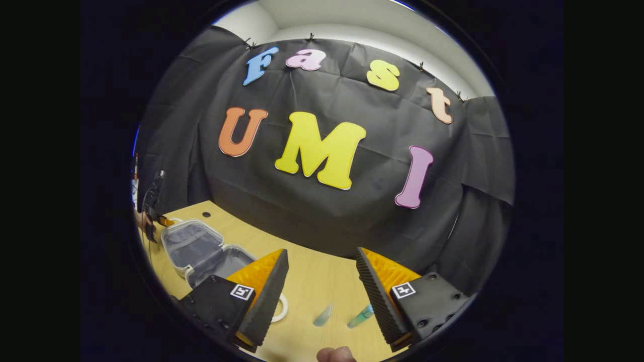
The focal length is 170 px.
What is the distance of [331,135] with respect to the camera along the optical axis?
26.48 inches

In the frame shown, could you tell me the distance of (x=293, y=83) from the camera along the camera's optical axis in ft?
2.31

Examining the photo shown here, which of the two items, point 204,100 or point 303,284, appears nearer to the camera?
point 303,284

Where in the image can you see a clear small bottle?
[322,314]

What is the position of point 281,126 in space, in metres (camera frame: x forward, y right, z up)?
(0.732, -0.206, 0.329)

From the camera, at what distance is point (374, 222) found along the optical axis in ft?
2.22

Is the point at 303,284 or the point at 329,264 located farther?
the point at 329,264

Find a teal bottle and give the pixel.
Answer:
[361,316]

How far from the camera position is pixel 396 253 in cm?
69.9

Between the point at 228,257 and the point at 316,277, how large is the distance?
34.4 centimetres

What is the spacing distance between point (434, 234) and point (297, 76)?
1.26 meters

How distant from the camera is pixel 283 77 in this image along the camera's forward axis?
72.2cm

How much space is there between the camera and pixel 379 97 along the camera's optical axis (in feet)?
2.13

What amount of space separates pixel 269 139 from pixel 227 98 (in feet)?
1.87

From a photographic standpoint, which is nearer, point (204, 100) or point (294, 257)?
point (294, 257)

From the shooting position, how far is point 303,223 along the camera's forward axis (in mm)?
717

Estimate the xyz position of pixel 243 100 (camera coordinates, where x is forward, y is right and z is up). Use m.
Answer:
(0.778, -0.494, 0.594)

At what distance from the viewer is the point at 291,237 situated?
0.74 metres

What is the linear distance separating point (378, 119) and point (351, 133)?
156 mm
